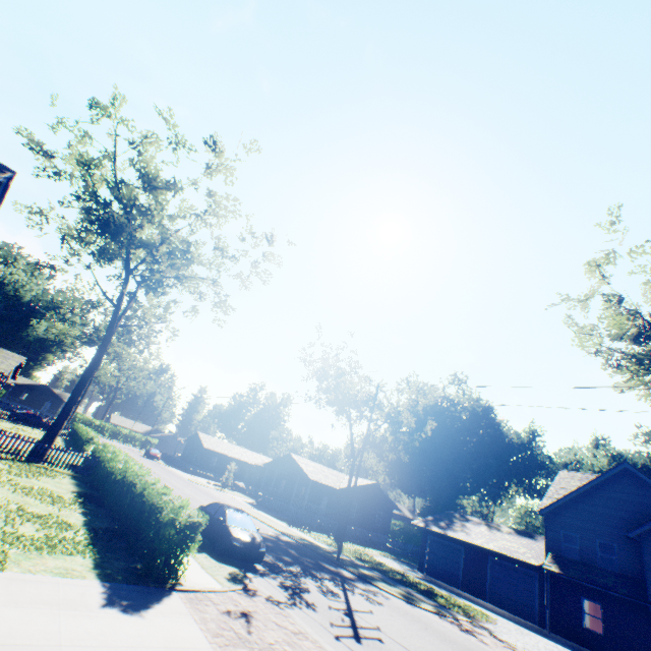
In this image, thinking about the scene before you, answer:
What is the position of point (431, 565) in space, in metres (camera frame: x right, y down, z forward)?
(9.29, 20.93, 28.44)

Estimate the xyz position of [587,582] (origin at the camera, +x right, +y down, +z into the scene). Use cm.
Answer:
(1633, 1602, 2030)

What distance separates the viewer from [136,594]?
795 centimetres

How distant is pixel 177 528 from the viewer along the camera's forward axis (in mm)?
10523

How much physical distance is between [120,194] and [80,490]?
1804 centimetres

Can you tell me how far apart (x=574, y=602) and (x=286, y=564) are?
783 inches

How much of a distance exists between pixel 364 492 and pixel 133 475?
3448 cm

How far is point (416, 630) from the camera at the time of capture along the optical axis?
12.4m

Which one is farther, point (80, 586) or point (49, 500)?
point (49, 500)

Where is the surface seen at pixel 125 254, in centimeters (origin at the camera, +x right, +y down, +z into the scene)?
(-1518, -537, 2472)

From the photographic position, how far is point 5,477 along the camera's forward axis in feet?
47.2

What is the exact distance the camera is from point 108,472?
1748cm

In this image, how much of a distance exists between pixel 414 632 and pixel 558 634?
55.6 ft

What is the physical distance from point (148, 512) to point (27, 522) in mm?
3484

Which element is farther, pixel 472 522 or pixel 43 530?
pixel 472 522

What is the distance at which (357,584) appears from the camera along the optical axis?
16.5 meters

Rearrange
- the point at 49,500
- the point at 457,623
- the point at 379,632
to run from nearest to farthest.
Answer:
the point at 379,632 < the point at 49,500 < the point at 457,623

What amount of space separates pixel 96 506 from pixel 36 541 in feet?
21.4

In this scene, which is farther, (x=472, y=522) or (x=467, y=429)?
(x=467, y=429)

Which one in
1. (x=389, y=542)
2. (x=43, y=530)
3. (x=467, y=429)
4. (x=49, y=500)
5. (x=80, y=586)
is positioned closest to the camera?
(x=80, y=586)

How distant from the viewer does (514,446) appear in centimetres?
5234

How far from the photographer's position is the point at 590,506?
75.0ft

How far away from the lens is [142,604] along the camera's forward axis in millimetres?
7570
